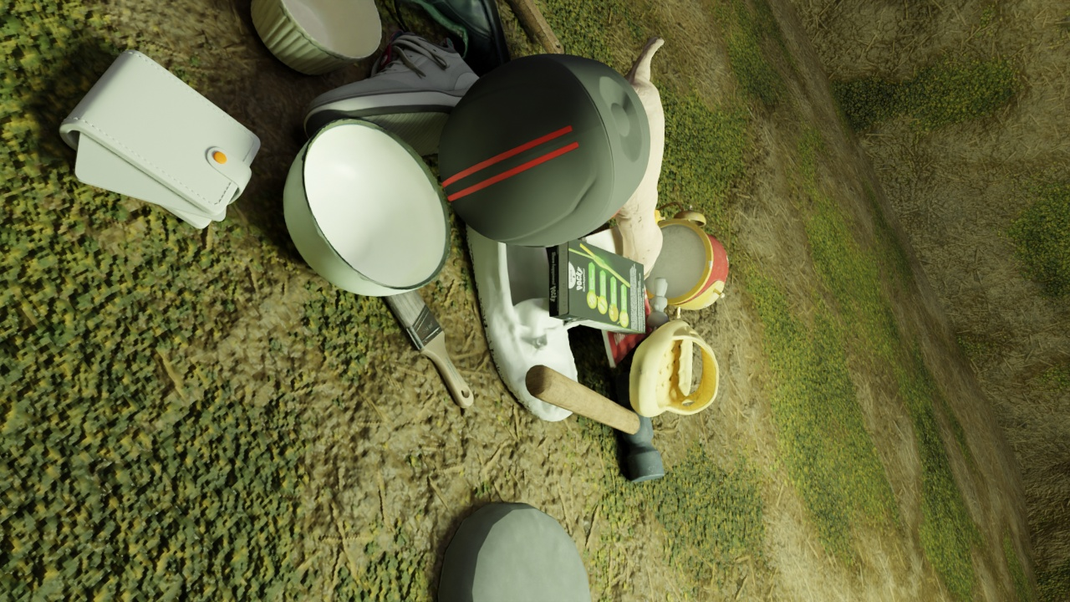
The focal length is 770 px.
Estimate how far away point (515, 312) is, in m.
0.774
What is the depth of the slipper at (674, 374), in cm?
91.6
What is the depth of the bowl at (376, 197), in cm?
65.4
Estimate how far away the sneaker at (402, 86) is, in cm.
75.1
